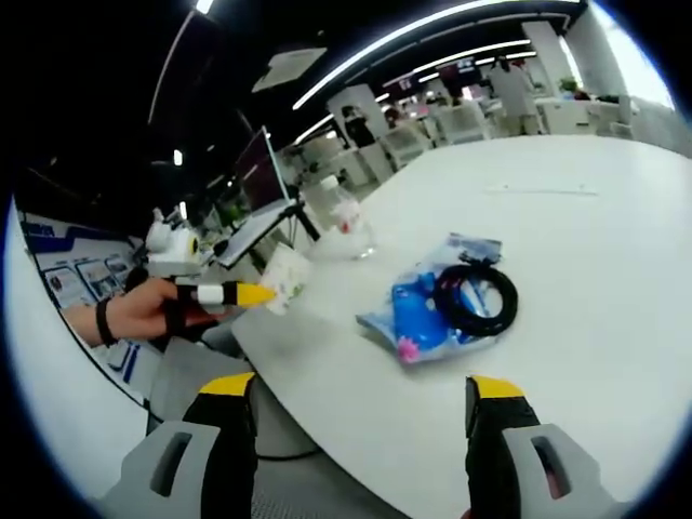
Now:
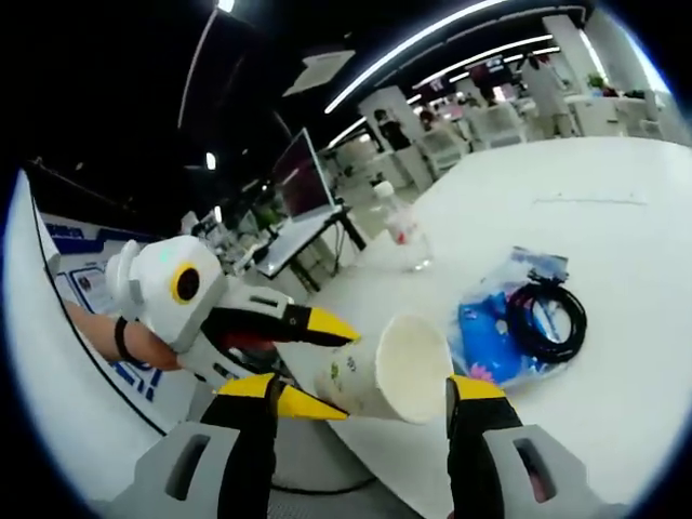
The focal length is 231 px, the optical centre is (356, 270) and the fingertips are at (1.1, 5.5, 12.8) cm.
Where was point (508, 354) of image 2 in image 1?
[435, 328]
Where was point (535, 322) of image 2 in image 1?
[463, 299]
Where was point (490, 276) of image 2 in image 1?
[424, 260]
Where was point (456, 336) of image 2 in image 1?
[389, 314]
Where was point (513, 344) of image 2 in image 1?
[440, 319]
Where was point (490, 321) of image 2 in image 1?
[420, 299]
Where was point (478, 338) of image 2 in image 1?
[408, 315]
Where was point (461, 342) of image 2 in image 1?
[393, 318]
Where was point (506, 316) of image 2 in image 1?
[434, 294]
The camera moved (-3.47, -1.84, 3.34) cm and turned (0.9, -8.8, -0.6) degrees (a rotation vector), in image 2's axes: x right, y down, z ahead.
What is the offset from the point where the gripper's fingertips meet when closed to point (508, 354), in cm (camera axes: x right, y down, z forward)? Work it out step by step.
Match in image 1: (435, 328)
Lens distortion: too large to triangulate
Depth by eye ~ 18.8 cm
Right of the camera ~ 15.6 cm
Down from the camera ~ 8.6 cm
From the fingertips = (right, down, depth) - fingertips = (15.6, 8.6, 18.8) - (1.1, 5.5, 12.8) = (14.5, 3.1, 6.0) cm
Between the fingers? no
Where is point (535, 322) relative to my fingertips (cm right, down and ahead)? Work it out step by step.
Match in image 1: (463, 299)
Lens distortion: too large to triangulate
Depth by eye ~ 19.6 cm
Right of the camera ~ 20.1 cm
Down from the camera ~ 5.8 cm
From the fingertips = (right, down, depth) - fingertips = (20.1, 5.8, 19.6) - (1.1, 5.5, 12.8) = (19.0, 0.3, 6.8) cm
Between the fingers? no
